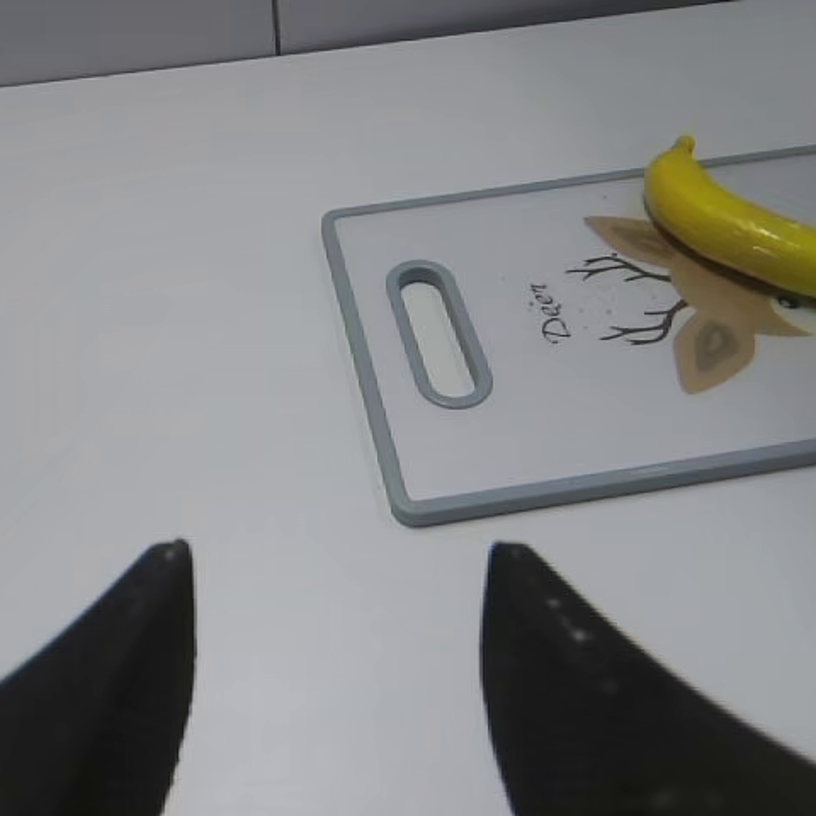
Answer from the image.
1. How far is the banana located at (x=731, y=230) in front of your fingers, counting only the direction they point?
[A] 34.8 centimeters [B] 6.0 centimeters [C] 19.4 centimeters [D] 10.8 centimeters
A
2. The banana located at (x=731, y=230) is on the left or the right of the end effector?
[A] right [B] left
A
